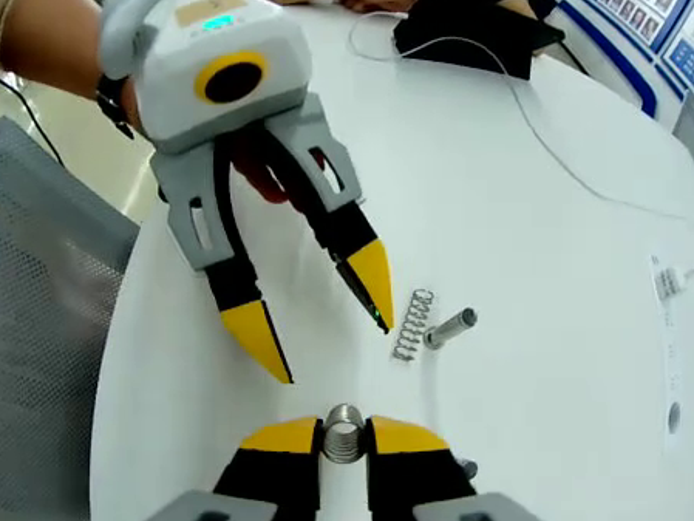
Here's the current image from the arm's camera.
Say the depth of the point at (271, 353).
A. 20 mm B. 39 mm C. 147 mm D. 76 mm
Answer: C.
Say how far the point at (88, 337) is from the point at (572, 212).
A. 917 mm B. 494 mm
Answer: B.
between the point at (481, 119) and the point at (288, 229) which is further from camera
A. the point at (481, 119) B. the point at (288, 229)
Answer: A.
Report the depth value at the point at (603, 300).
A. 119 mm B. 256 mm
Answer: B.
